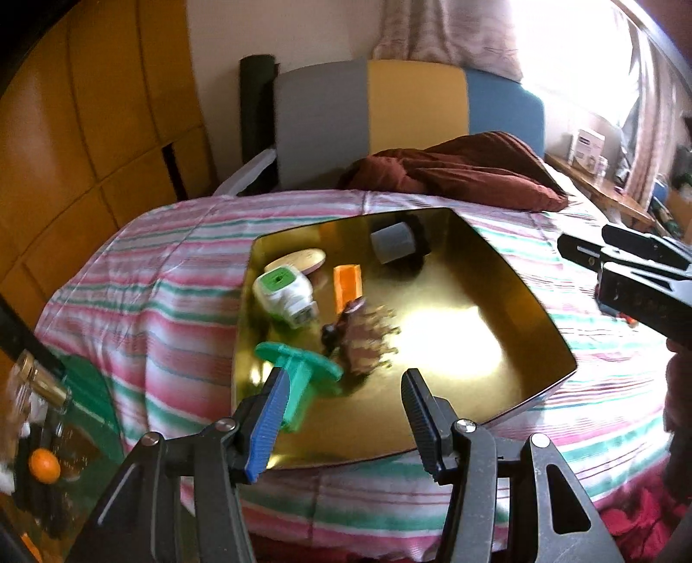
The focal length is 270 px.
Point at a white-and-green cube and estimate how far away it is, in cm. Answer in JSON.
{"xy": [283, 294], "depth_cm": 25.0}
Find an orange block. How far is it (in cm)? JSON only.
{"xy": [348, 281], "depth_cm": 28.3}
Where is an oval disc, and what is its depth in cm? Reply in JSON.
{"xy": [299, 260], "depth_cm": 31.7}
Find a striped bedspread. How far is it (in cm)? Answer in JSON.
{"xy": [173, 268], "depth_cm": 38.4}
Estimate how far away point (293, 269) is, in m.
0.273
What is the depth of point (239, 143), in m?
1.153
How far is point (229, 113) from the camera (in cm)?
102.9
